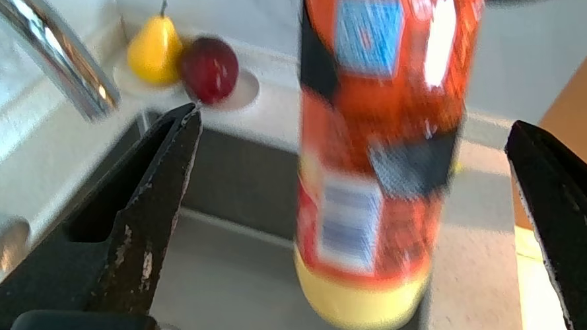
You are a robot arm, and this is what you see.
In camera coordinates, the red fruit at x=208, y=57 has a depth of 52.7 centimeters.
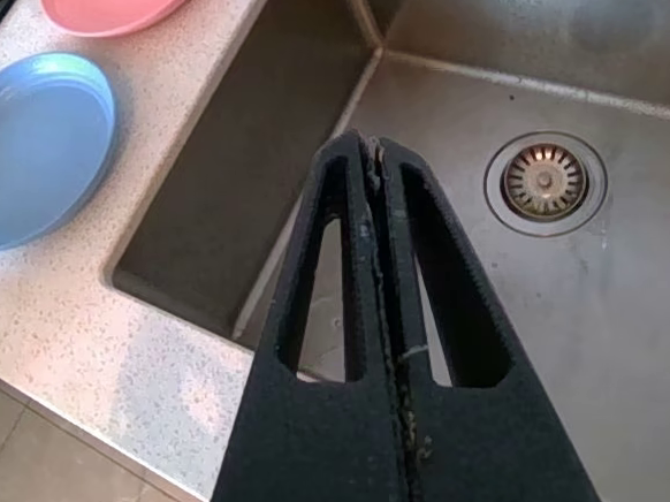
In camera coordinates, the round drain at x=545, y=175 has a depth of 71.7 centimeters.
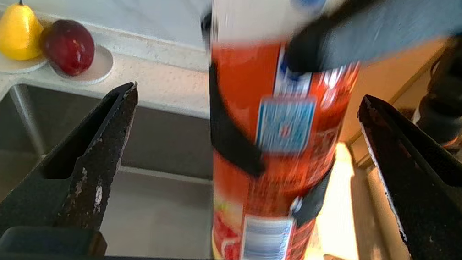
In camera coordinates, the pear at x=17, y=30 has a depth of 44.3 centimeters.
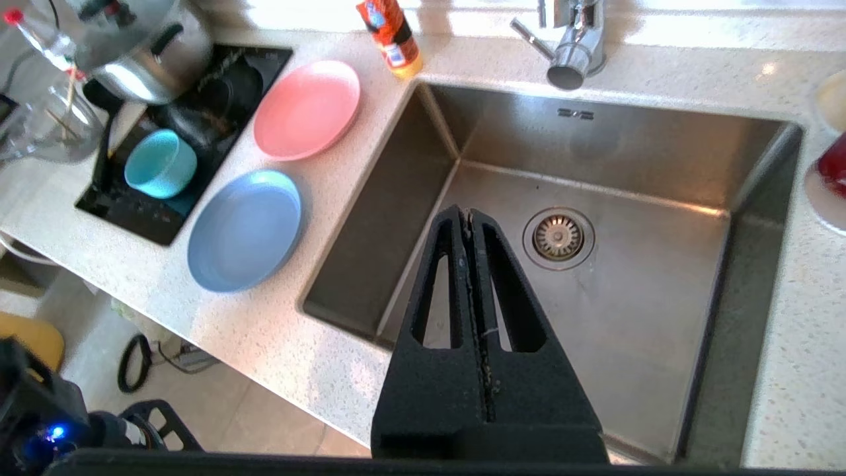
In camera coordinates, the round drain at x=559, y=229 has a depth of 70.1 centimeters.
